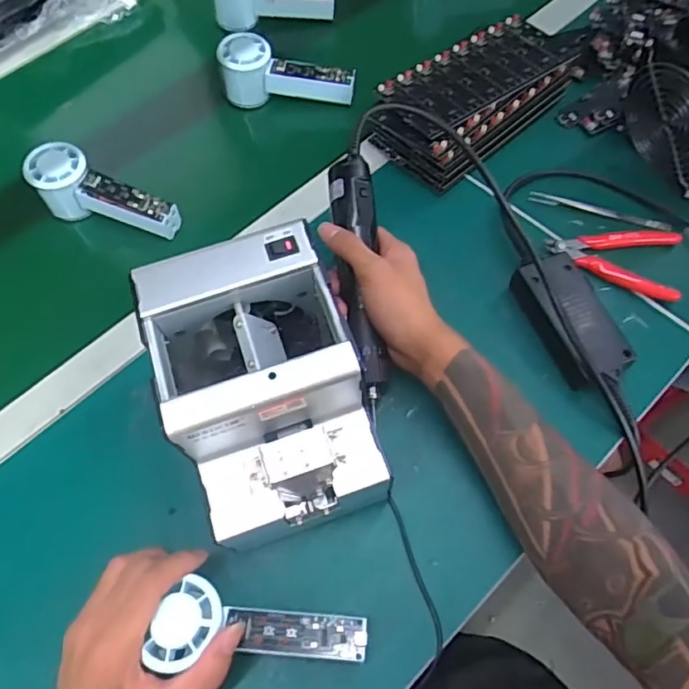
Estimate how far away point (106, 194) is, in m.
0.547
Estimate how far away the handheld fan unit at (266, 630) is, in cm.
36.9
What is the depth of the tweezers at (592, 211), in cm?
55.2
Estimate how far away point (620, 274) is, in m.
0.515
